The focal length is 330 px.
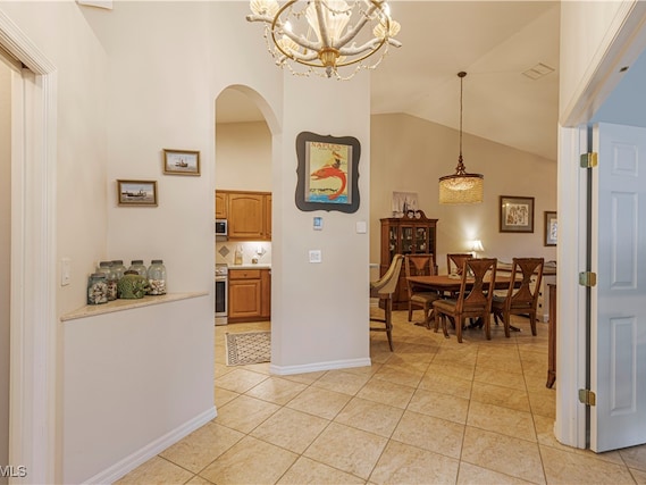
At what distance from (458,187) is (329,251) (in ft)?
9.22

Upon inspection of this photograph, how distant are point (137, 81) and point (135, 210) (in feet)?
2.68

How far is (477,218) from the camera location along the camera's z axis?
707cm

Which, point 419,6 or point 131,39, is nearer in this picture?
point 131,39

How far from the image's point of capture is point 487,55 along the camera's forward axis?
419 centimetres

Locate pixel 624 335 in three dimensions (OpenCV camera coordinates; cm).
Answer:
(172, 53, 197)

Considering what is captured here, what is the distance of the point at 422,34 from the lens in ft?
11.6

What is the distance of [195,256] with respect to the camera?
2.22 metres

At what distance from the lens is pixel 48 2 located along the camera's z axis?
139 cm

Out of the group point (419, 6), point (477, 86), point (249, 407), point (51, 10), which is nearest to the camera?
point (51, 10)

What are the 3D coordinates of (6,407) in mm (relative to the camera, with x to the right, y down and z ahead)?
(-1367, 710, 1391)

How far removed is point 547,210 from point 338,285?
6603 mm

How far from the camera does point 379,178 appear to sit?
649 centimetres

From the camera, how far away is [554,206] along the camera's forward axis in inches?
301

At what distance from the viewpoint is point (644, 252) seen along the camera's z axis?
1.98m

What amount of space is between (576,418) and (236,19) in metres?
3.51

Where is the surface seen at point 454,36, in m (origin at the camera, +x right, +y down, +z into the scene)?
(1.41, -2.20, 3.64)

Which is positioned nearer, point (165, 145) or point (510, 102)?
point (165, 145)

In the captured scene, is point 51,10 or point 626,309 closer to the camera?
point 51,10

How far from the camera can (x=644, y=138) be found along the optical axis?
6.58 feet

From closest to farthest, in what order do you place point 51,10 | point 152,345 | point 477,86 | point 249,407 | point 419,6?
point 51,10
point 152,345
point 249,407
point 419,6
point 477,86

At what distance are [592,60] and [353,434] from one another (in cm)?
229

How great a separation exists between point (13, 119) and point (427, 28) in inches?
139
